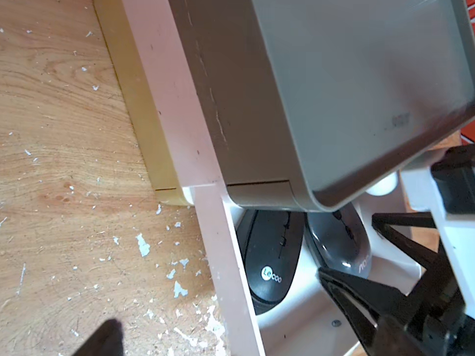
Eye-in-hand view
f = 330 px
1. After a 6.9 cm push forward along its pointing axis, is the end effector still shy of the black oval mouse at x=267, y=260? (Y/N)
Y.
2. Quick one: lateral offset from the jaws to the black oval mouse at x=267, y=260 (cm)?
Right 1.7 cm.
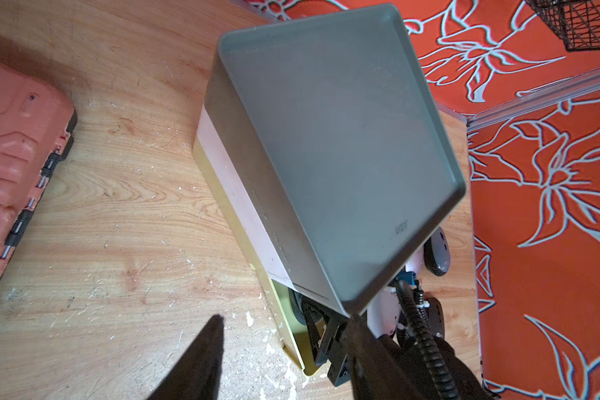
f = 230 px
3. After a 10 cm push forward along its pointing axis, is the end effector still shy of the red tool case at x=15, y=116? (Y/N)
Y.
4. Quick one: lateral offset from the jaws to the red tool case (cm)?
Left 25.0 cm.
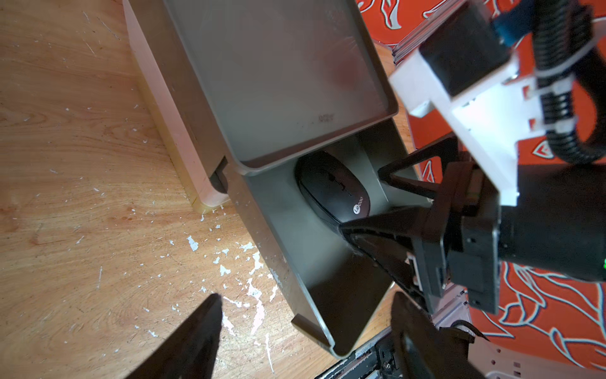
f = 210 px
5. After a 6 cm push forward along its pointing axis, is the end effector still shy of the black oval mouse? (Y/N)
Y.
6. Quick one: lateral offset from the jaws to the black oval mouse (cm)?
Right 3.0 cm.
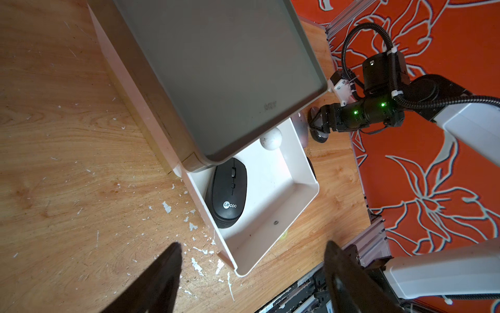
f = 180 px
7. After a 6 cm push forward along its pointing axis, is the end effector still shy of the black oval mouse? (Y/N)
Y.
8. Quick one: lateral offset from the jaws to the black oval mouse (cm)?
Left 3.7 cm.
